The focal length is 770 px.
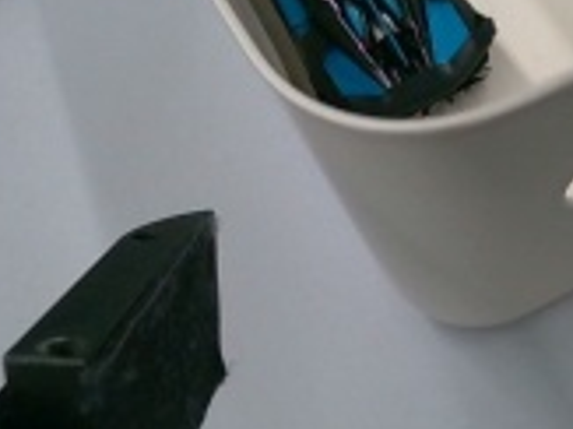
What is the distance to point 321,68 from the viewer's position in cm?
28.3

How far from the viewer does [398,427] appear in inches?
9.91

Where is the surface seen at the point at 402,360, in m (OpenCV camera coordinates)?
(0.040, 0.050, 0.261)

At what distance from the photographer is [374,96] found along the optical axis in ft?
0.87

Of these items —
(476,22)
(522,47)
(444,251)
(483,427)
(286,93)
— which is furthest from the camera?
(522,47)

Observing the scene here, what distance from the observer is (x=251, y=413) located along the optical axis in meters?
0.27

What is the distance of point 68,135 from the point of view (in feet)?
1.13

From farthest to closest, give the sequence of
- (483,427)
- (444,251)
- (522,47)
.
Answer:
(522,47), (483,427), (444,251)

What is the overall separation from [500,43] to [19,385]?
272mm

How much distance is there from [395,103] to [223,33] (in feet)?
0.37

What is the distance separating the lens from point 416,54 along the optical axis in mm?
269

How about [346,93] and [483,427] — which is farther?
[346,93]

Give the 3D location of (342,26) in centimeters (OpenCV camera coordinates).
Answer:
(2.2, -7.0, 28.5)

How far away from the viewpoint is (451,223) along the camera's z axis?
16.4 cm

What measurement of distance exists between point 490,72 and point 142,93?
0.493 ft

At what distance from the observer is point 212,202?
1.016ft

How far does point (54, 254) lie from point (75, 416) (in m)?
0.26

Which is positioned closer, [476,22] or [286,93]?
[286,93]

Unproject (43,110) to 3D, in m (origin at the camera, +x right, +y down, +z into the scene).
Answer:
(-0.105, -0.046, 0.354)

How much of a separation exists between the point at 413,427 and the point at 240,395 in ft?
0.20

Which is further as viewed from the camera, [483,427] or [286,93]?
[483,427]

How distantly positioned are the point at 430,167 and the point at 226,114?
0.20m

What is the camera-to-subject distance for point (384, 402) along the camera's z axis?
25.7 cm
